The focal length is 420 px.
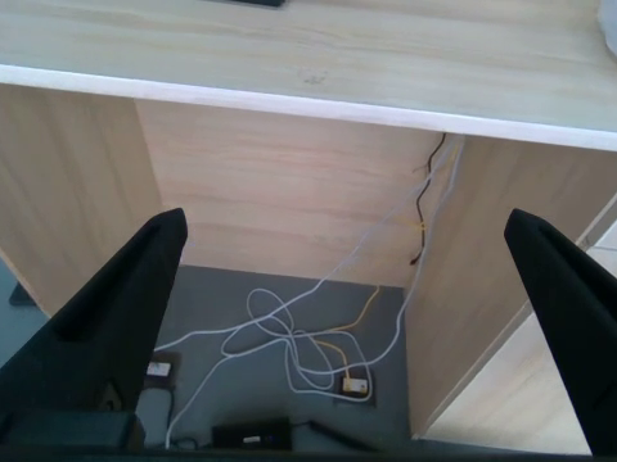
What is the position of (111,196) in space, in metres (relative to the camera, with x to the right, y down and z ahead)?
(-0.403, -0.069, 0.895)

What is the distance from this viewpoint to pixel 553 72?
1.428 ft

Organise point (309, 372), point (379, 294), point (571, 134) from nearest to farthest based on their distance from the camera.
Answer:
point (571, 134)
point (309, 372)
point (379, 294)

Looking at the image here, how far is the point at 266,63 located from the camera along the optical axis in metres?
0.409

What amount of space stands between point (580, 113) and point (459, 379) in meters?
0.584

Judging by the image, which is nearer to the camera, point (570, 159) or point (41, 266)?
point (570, 159)

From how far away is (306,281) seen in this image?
1346mm

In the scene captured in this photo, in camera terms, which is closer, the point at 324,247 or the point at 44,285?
the point at 44,285

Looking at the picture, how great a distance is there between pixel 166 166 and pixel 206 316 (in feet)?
1.505

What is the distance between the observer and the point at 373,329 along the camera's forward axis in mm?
1249

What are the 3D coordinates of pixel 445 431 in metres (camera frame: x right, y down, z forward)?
(0.319, 0.467, 0.980)

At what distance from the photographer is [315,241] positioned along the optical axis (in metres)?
1.225

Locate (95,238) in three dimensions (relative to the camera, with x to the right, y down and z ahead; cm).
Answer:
(-41.8, 1.4, 86.0)

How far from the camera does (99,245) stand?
0.880m

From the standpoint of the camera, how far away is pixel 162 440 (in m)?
1.062

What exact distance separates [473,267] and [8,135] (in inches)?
30.71

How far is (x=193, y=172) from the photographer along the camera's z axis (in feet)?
3.532

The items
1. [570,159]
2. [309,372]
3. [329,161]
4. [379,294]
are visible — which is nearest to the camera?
[570,159]

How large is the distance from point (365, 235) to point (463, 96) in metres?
0.808

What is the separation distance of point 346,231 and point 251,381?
0.480 m

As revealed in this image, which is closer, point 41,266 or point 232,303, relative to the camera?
point 41,266

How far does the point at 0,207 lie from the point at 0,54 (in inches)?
11.66

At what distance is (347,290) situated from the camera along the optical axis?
1327 millimetres
